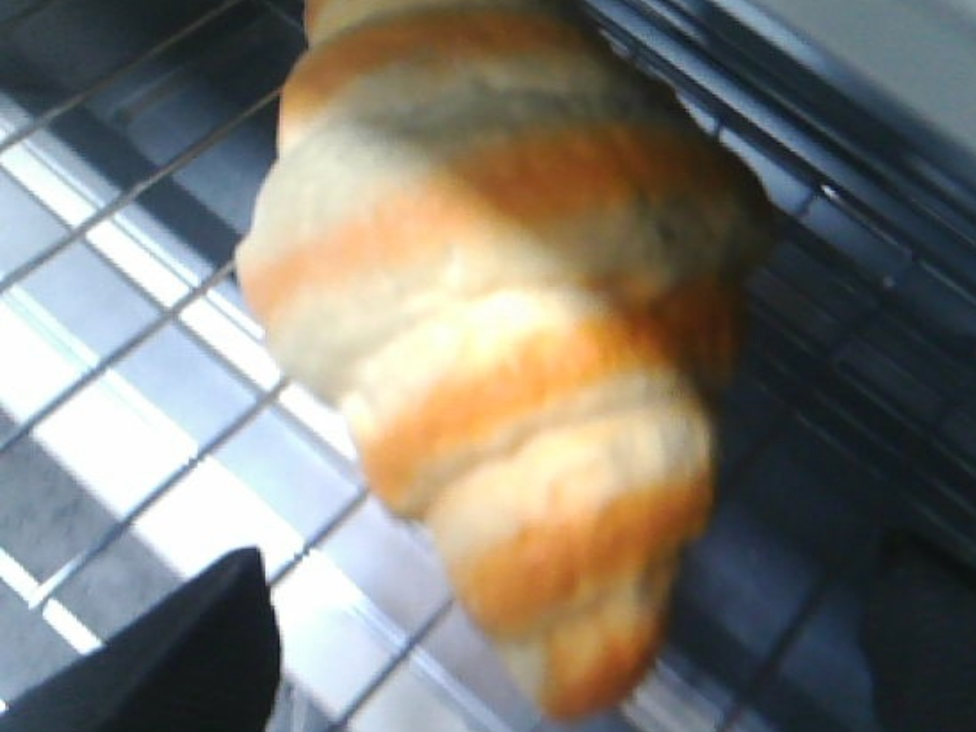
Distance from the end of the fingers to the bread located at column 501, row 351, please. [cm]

3.8 centimetres.

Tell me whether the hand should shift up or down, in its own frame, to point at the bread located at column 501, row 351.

Up.

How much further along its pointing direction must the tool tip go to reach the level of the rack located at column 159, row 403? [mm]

73 millimetres.

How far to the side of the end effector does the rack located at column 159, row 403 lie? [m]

Left: 0.087 metres.

